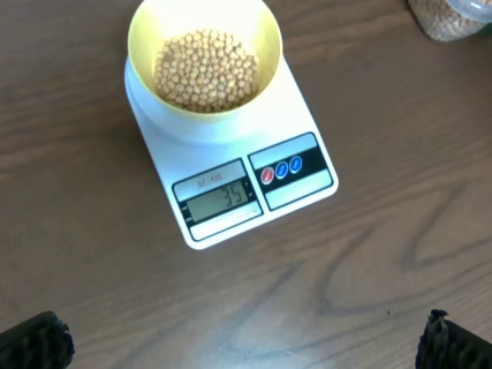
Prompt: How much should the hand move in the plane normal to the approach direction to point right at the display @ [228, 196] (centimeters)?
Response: 1.7 cm to the left; 6.6 cm down

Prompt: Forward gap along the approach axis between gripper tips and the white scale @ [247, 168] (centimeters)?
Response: 24.8 cm

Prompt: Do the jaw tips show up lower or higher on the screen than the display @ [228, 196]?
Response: lower

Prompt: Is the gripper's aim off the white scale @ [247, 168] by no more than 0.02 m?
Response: no

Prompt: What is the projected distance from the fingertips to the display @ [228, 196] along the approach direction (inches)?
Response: 9.2 in

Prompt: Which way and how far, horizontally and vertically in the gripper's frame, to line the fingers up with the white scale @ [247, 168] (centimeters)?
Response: 0.1 cm to the left; 4.5 cm down

